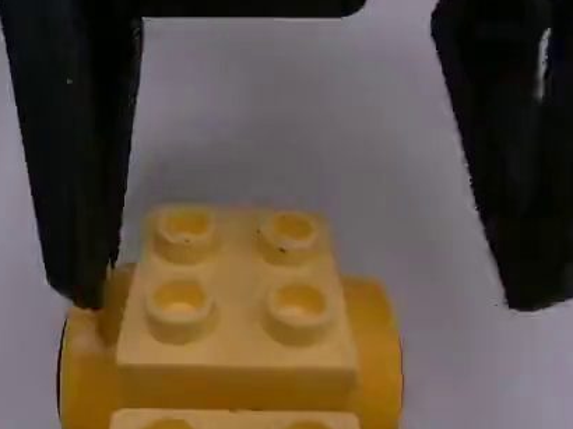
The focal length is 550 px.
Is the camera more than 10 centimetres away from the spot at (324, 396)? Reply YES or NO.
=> NO
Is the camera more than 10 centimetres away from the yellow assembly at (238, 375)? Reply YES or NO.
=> NO
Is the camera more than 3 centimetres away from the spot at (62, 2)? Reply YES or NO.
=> YES
